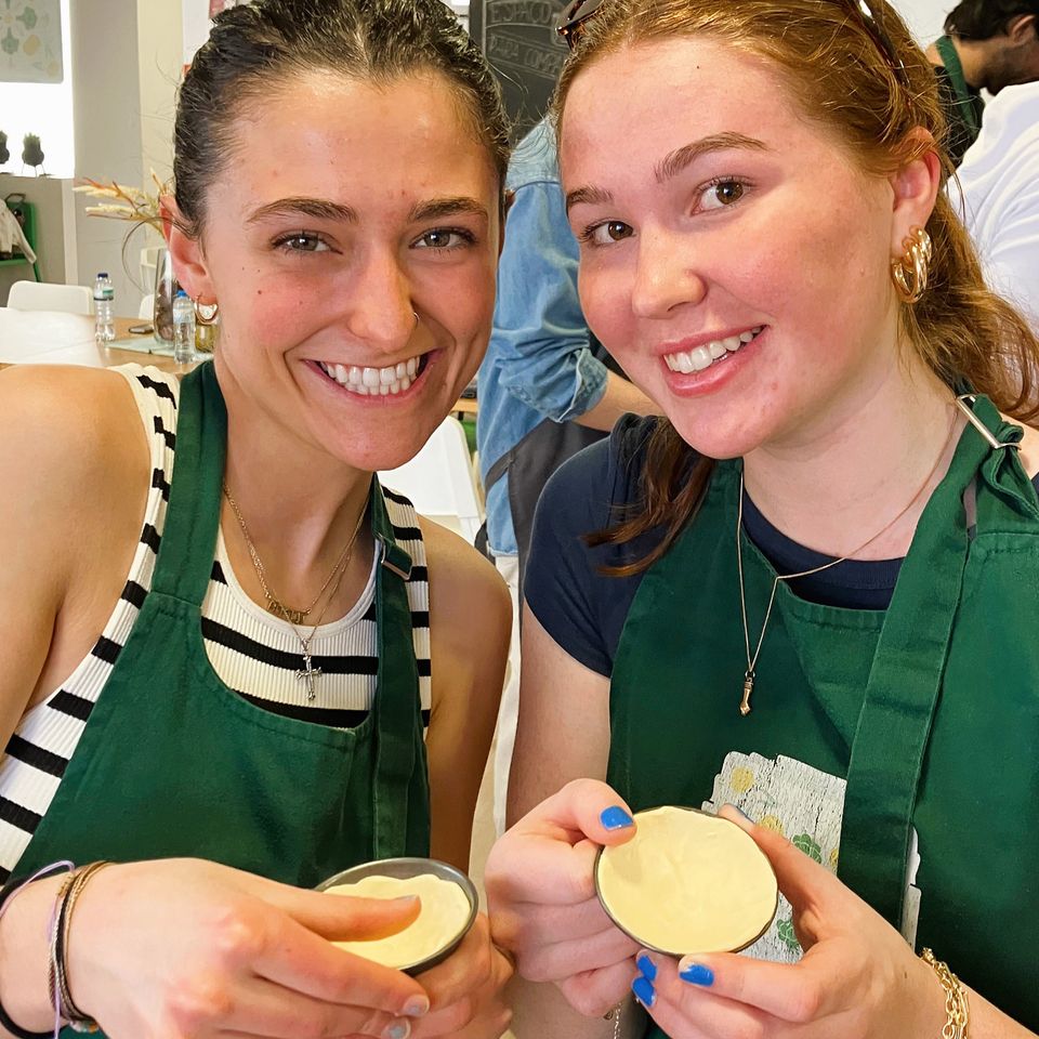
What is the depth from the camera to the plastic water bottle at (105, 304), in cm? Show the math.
Opposite edges: (102, 272), (105, 345)
Physical size across the line of sight ≈ 29.7 cm
Apparent size = sqrt((105 - 102)^2 + (345 - 272)^2) = 73 px
Focal length ≈ 1140 px
Depth = focal length * physical size / apparent size = 1140 * 29.7 / 73 = 463.8 cm
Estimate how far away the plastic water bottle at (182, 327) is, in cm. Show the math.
Opposite edges: (182, 289), (185, 365)
Physical size across the line of sight ≈ 28.3 cm
Apparent size = sqrt((185 - 182)^2 + (365 - 289)^2) = 76 px
Depth = focal length * physical size / apparent size = 1140 * 28.3 / 76 = 424.5 cm
